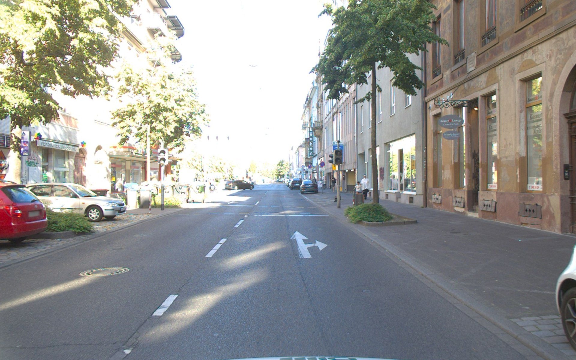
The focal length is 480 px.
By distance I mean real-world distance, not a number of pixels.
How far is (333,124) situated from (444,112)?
39.2 metres

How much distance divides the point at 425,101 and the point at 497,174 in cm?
724

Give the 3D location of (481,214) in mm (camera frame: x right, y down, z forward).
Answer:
(6138, 1148, 15778)

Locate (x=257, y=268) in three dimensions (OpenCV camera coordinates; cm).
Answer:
(-60, 149, 827)

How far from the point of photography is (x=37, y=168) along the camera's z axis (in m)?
24.9

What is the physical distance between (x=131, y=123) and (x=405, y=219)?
60.1 ft

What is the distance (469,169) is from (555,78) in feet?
18.4

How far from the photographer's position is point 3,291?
6.94 meters

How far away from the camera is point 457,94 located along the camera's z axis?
17808 mm

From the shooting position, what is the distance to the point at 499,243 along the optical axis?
406 inches

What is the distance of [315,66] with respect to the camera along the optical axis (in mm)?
18096

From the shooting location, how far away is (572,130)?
443 inches

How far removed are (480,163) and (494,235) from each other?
18.3 feet

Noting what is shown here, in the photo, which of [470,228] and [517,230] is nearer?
[517,230]

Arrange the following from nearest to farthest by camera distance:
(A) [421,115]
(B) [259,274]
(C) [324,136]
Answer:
(B) [259,274] → (A) [421,115] → (C) [324,136]

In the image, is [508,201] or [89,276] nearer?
[89,276]

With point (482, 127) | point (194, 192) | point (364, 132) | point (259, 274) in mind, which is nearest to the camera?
point (259, 274)

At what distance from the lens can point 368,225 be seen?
15286 mm

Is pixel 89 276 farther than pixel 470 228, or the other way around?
pixel 470 228

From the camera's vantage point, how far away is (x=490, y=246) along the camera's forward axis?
9.98 m

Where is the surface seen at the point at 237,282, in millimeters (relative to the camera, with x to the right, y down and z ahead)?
(-815, 1481, 7117)

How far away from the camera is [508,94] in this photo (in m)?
13.9

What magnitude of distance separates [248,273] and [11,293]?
11.3 feet
